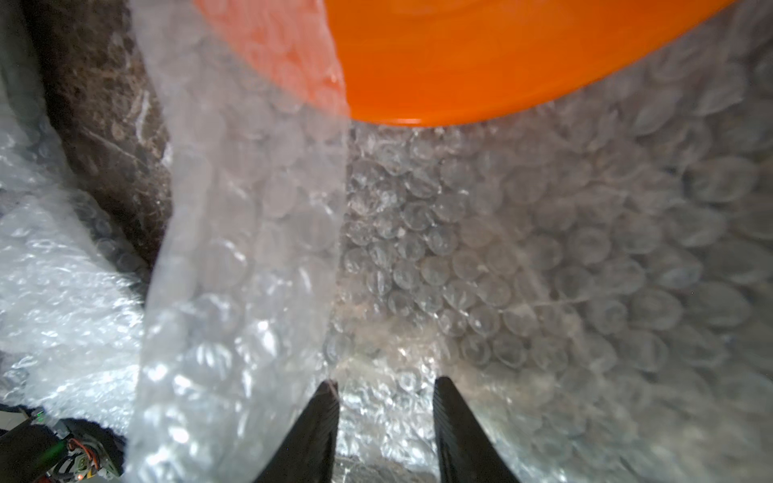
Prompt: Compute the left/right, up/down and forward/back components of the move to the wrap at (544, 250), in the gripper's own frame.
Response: 45 millimetres to the right; 50 millimetres up; 6 millimetres forward.

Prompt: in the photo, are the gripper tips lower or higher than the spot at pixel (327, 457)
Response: Higher.

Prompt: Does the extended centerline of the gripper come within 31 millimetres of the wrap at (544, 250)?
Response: Nope.

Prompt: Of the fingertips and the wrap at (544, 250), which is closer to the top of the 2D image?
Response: The wrap at (544, 250).

